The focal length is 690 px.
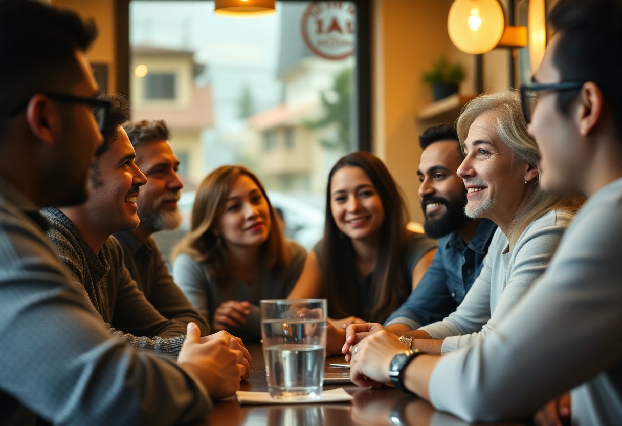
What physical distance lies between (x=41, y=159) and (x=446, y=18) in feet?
13.7

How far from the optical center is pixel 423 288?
2402 millimetres

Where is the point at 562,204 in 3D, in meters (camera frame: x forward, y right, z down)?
(1.70, 0.62, -0.02)

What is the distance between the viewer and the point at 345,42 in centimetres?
497

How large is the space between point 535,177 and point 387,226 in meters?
1.11

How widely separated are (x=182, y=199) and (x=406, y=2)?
6.83 ft

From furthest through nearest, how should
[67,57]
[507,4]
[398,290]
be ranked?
1. [507,4]
2. [398,290]
3. [67,57]

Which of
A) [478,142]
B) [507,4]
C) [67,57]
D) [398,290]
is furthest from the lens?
[507,4]

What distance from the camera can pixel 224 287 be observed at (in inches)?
115

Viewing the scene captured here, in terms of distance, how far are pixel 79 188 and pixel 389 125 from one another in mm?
3740

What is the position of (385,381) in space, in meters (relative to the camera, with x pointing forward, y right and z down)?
(1.25, 0.14, 0.30)

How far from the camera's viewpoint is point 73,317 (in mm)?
949

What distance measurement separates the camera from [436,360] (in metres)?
1.12

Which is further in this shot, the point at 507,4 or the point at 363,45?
the point at 363,45

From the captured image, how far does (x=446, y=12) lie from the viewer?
4.82 m

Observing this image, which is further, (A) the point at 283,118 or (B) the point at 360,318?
(A) the point at 283,118

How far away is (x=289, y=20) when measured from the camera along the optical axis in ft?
16.2

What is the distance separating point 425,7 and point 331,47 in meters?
0.72

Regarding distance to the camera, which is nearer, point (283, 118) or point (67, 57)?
point (67, 57)

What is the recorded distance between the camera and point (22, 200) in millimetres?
1059

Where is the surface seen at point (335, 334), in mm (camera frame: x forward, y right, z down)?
(1872, 67, 328)

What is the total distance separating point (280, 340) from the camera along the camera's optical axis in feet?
3.98

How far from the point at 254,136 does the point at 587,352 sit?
422 cm
